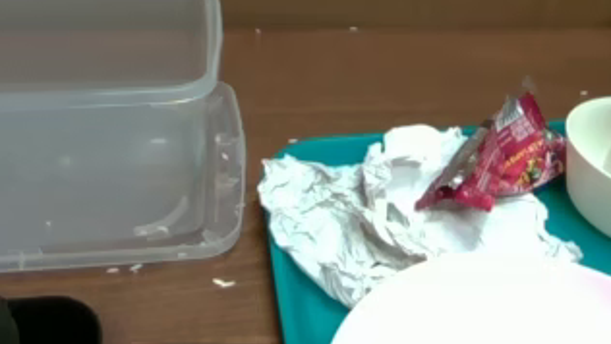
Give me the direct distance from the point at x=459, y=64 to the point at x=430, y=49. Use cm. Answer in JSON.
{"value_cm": 4}

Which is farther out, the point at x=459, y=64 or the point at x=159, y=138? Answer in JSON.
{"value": "point at x=459, y=64"}

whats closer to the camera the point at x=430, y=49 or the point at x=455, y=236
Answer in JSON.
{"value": "point at x=455, y=236"}

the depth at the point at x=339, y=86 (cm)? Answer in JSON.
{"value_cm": 52}

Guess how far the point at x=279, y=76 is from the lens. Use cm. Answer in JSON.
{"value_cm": 53}

